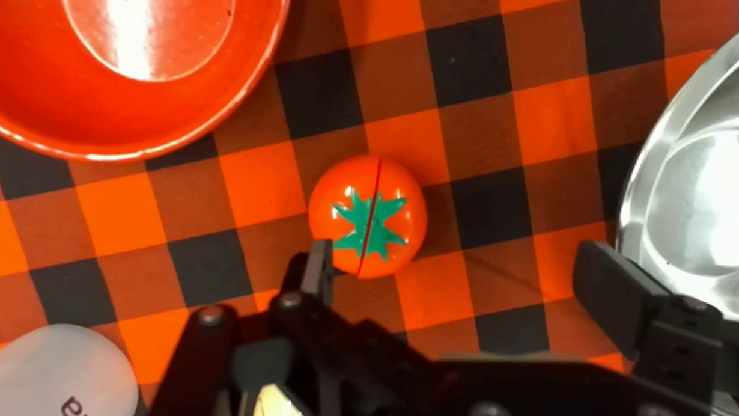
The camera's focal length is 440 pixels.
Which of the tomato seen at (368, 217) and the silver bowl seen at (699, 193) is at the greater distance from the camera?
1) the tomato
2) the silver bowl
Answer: 2
